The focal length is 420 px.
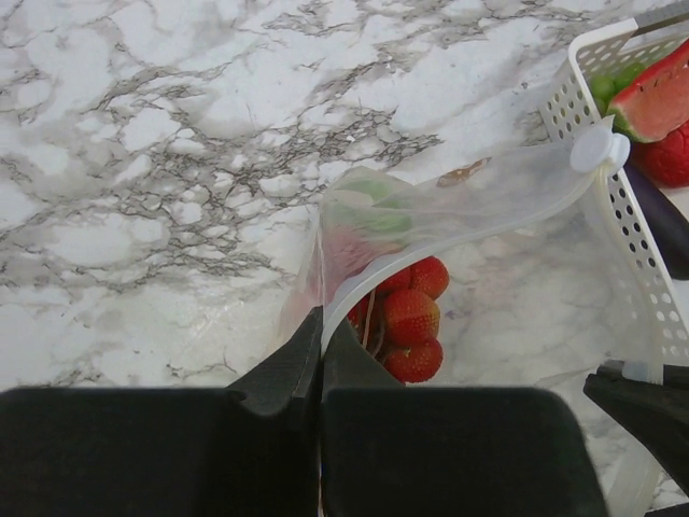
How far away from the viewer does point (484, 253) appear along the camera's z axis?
1.322 ft

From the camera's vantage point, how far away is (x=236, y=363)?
15.37 inches

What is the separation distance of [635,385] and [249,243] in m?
0.327

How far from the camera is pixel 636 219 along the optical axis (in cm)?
32.4

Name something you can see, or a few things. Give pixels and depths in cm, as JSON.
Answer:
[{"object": "white basket", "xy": [626, 226], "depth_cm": 34.7}, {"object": "red watermelon slice", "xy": [660, 95], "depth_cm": 32.5}]

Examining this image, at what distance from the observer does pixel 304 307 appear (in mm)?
397

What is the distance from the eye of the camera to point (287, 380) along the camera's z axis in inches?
3.25

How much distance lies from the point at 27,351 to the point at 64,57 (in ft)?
0.974

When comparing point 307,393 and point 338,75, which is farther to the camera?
point 338,75

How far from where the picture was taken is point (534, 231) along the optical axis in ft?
1.330

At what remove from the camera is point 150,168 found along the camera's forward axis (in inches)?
16.30

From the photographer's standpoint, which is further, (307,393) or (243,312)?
(243,312)

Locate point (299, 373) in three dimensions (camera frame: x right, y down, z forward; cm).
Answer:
(-1.0, 2.3, 8.7)

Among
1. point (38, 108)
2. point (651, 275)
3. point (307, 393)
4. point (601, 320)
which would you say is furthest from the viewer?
point (38, 108)

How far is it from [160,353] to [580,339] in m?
0.393

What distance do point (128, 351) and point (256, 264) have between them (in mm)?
144

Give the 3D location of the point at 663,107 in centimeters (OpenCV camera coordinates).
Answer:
(25.0, -12.4, 33.0)

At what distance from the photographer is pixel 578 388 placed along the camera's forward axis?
387mm
